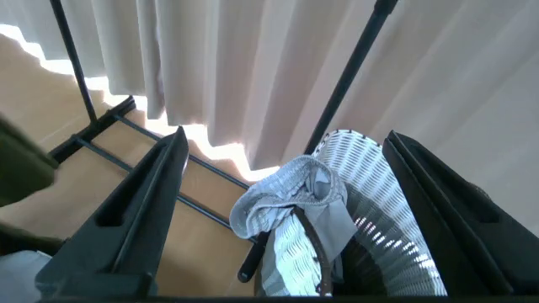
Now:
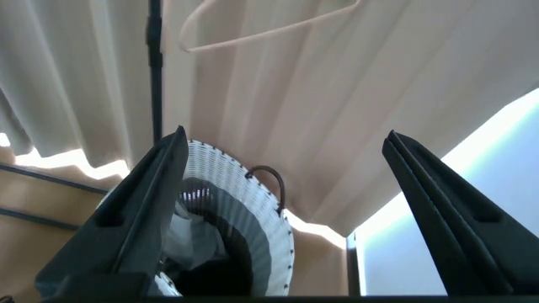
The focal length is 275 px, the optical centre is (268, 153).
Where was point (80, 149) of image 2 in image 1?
[204, 125]
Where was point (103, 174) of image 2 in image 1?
[217, 155]
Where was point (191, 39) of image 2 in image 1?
out of view
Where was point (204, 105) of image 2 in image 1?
[368, 93]
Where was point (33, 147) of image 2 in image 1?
[164, 113]
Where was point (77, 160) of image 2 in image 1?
[199, 135]
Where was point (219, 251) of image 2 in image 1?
[332, 273]
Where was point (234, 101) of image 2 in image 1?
[411, 93]
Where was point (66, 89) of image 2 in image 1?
[217, 55]
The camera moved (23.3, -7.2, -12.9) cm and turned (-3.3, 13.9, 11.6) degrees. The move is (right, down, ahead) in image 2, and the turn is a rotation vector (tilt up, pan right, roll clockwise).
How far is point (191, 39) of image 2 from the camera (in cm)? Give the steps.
Same point in image 1: out of view, so can't triangulate
Depth by eye: about 66.9 cm
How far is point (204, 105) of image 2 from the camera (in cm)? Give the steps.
Same point in image 1: (368, 93)
Lens distortion: small
Corrected for the turn = (368, 93) rotated by (3.3, -13.9, -11.6) degrees = (284, 68)
Shift in x = 284 - 204 = 80 px
Pixels from centre = 284 - 268 = 16 px
Depth = (focal length * move right - pixels from centre * move ahead) / shift = (275 * 23.3 - 16 * (-12.9)) / 80 = (6407.5 - (-206.4)) / 80 = 6613.9 / 80 = 82.7 cm
